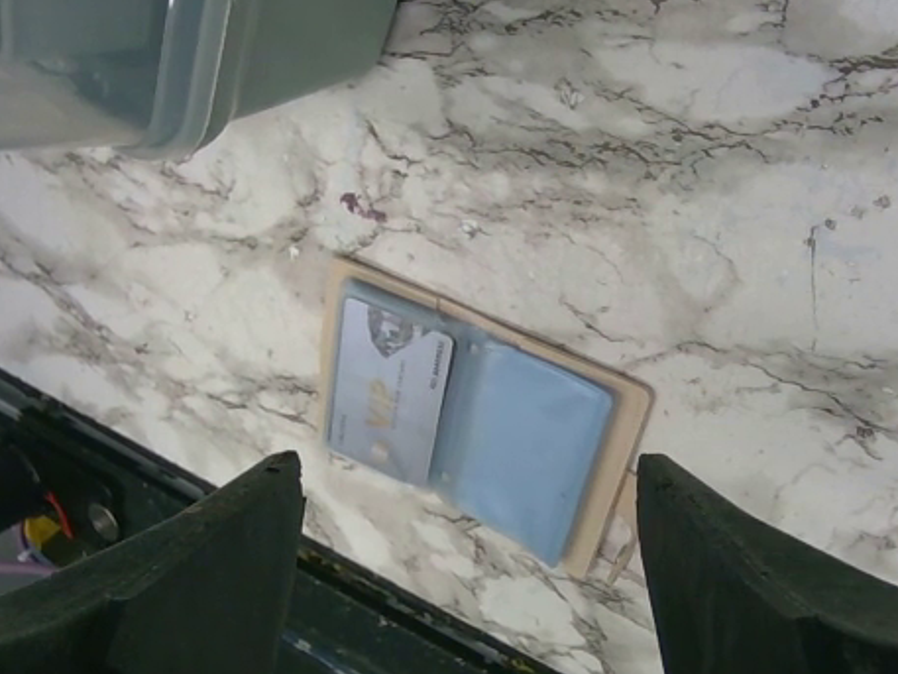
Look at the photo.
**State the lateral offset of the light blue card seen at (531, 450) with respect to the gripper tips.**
Right: 2.1 cm

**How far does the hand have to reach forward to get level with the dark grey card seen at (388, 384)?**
14.2 cm

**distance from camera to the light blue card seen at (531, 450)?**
33.6 cm

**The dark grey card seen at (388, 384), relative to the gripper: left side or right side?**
Left

